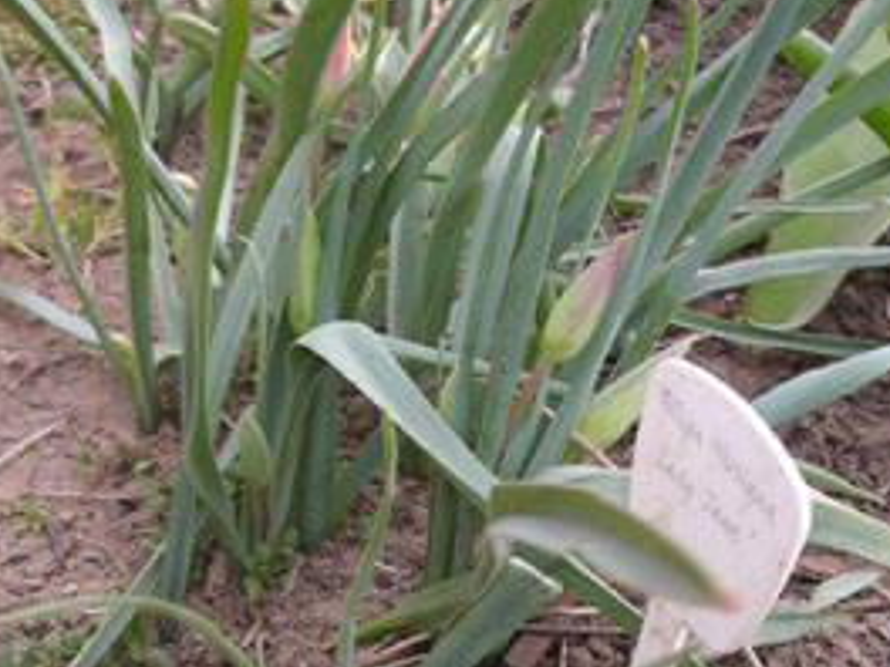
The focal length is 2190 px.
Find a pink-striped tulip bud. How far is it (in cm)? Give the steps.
Pixel: (581, 304)
Edge pixels: (547, 365), (625, 237)
Size in the image = sqrt((625 - 547)^2 + (365 - 237)^2) = 150 px
Real size ≈ 4.2 cm
Distance = focal length * real size / size in the image = 2190 * 4.2 / 150 = 61.3 cm
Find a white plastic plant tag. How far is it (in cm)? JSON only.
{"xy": [716, 523], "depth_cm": 52.2}
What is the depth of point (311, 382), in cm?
71.2
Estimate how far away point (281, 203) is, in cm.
68.5
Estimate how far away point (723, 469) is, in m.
0.517
